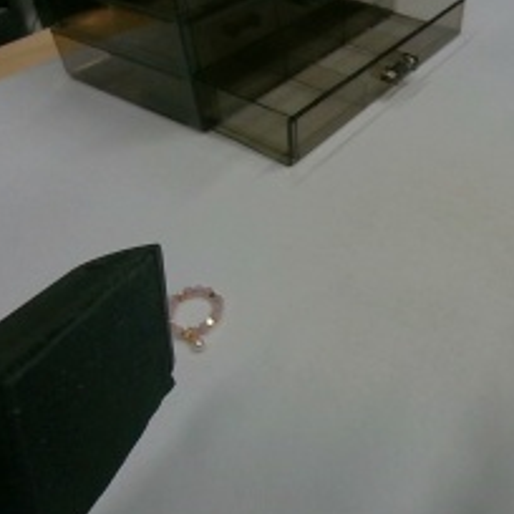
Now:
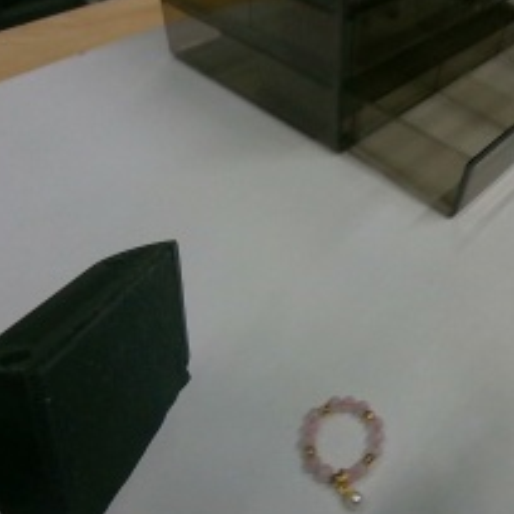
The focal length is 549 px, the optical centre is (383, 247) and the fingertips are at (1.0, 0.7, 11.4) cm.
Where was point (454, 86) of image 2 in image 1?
[305, 73]
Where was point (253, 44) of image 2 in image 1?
[133, 58]
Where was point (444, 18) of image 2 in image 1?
[280, 18]
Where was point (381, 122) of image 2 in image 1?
[239, 105]
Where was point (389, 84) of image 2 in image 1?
[238, 73]
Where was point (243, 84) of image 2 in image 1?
[129, 91]
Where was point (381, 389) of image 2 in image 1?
[225, 280]
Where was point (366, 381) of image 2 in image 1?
[216, 276]
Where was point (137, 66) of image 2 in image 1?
[39, 88]
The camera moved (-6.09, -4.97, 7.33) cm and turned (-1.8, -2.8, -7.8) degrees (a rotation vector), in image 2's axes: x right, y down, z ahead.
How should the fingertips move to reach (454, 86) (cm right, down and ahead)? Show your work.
In image 1: (305, 73)
Lens distortion: small
With the camera's turn undone = (305, 73) rotated by (1.8, 2.8, 7.8) degrees = (357, 47)
Parallax in x = 357 - 454 = -97 px
Pixels from centre = 357 - 383 = -26 px
Depth = (focal length × move right - pixels from centre × move ahead) / parallax = (549 × (-6.09) - (-26) × 7.33) / (-97) = (-3343.41 - (-190.58)) / (-97) = -3152.83 / (-97) = 32.5 cm
Right of the camera = (x - centre x) × depth / focal length = (454 - 383) × 32.5 / 549 = 4.2 cm
Down from the camera = (y - centre y) × depth / focal length = (86 - 247) × 32.5 / 549 = -9.5 cm
From the fingertips = (right, down, depth) - fingertips = (4.2, -9.5, 32.5) - (1.0, 0.7, 11.4) = (3.2, -10.2, 21.1) cm
Would the fingertips close on that exact spot? no
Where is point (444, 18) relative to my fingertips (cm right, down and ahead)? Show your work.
In image 1: (280, 18)
Lens distortion: small
With the camera's turn undone = (280, 18) rotated by (1.8, 2.8, 7.8) degrees = (340, -11)
Parallax in x = 340 - 444 = -104 px
Pixels from centre = 340 - 383 = -43 px
Depth = (focal length × move right - pixels from centre × move ahead) / parallax = (549 × (-6.09) - (-43) × 7.33) / (-104) = (-3343.41 - (-315.19)) / (-104) = -3028.22 / (-104) = 29.1 cm
Right of the camera = (x - centre x) × depth / focal length = (444 - 383) × 29.1 / 549 = 3.2 cm
Down from the camera = (y - centre y) × depth / focal length = (18 - 247) × 29.1 / 549 = -12.1 cm
From the fingertips = (right, down, depth) - fingertips = (3.2, -12.1, 29.1) - (1.0, 0.7, 11.4) = (2.2, -12.8, 17.7) cm
Would the fingertips close on that exact spot? no
